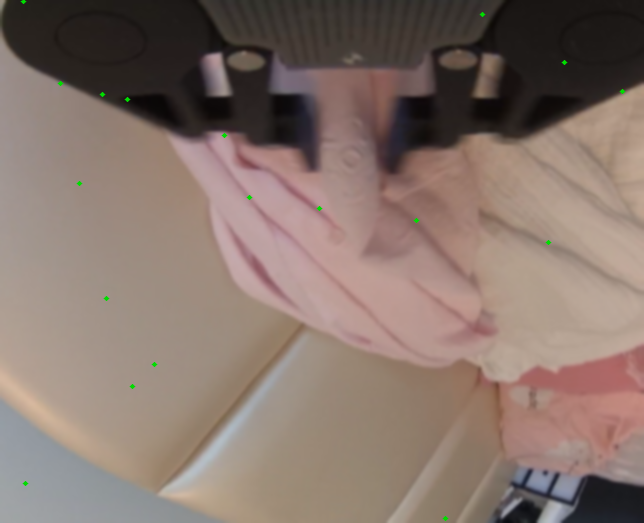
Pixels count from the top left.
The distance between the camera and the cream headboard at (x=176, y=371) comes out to 0.314 m.
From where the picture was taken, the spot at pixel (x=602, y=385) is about 0.442 m away.
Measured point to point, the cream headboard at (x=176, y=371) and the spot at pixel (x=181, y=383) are 0.014 m apart.
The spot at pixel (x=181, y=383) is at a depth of 0.317 m.
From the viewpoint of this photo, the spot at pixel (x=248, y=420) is 0.364 m away.
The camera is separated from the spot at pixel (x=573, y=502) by 0.964 m.
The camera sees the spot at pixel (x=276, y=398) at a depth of 0.383 m.
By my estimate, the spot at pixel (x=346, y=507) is 0.480 m from the camera.
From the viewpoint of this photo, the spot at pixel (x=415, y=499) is 0.619 m away.
